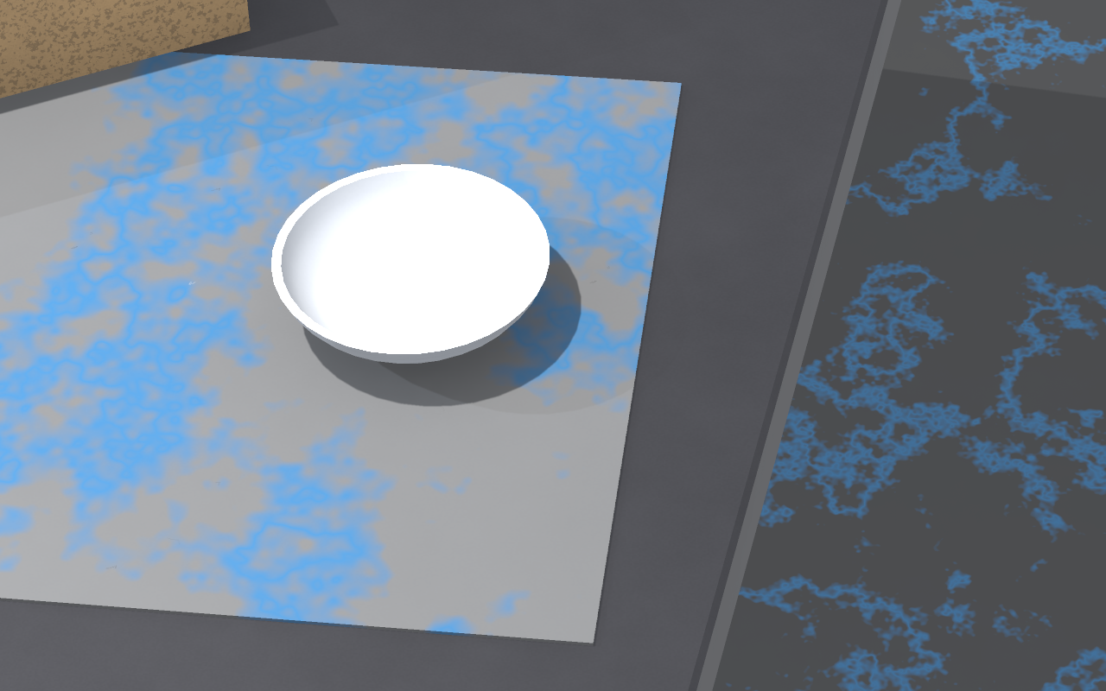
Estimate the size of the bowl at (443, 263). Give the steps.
Actual size ≈ 8.5 cm
Edge pixels: (271, 263), (549, 263)
Apparent size = 549 − 271 = 278 px
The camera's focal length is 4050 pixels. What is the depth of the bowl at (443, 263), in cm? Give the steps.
Distance from the camera = focal length × actual size ÷ apparent size = 4050 × 8.5 ÷ 278 = 123.8 cm
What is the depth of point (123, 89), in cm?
133.4
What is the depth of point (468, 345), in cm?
121.5
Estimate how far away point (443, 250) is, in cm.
126.7
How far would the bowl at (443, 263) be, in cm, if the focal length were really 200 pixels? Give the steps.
Distance from the camera = focal length × actual size ÷ apparent size = 200 × 8.5 ÷ 278 = 6.1 cm
